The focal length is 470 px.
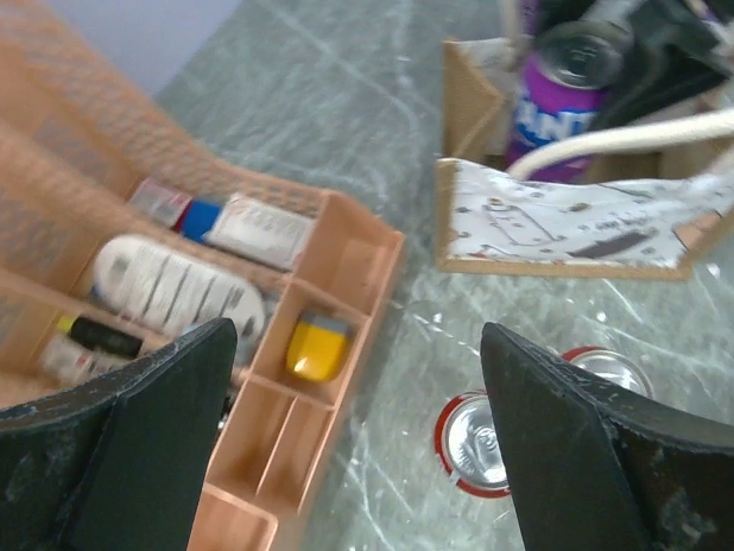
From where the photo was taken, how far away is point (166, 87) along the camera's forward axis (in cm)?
58.6

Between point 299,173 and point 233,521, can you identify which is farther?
point 299,173

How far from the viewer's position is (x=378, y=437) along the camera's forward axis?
39.7 centimetres

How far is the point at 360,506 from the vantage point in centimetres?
38.0

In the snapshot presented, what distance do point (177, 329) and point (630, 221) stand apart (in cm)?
38.4

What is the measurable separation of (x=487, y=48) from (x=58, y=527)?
0.364 meters

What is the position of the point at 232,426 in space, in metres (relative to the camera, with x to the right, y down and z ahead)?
(-0.098, 0.110, 0.335)

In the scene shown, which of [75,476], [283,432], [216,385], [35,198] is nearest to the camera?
[75,476]

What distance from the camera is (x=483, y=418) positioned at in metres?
0.284

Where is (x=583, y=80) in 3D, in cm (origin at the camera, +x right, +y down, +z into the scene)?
(12.7, -11.4, 27.1)

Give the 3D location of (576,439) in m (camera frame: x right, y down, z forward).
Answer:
(0.040, 0.031, 0.088)

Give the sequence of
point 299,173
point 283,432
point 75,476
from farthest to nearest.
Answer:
point 299,173
point 283,432
point 75,476

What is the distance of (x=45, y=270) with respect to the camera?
1.437 feet

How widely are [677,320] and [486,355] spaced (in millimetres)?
341

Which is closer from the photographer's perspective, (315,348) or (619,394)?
(619,394)

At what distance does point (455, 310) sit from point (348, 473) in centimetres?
17.0

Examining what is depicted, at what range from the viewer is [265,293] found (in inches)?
16.96

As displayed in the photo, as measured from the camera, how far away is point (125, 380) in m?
0.096

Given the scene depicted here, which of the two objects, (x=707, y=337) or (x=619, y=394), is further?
(x=707, y=337)

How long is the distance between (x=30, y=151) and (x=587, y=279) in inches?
17.59

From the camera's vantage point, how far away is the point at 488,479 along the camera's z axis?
0.887ft

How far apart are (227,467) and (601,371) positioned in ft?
0.880

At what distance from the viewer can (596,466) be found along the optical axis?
8.1cm
